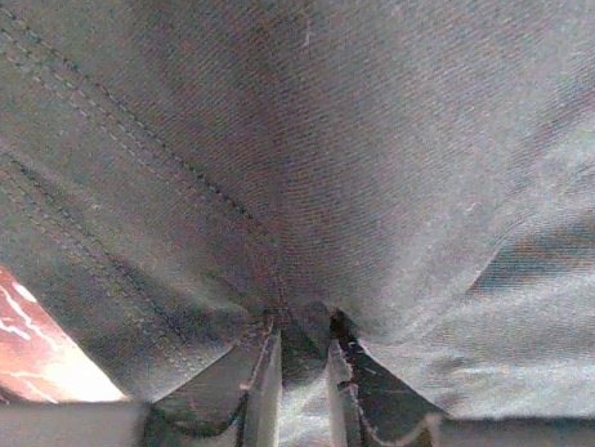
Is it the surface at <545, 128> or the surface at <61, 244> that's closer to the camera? The surface at <545, 128>.
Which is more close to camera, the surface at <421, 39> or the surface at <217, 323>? The surface at <421, 39>.
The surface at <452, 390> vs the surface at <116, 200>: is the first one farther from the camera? Yes.
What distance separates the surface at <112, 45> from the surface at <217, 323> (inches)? 3.2 inches.
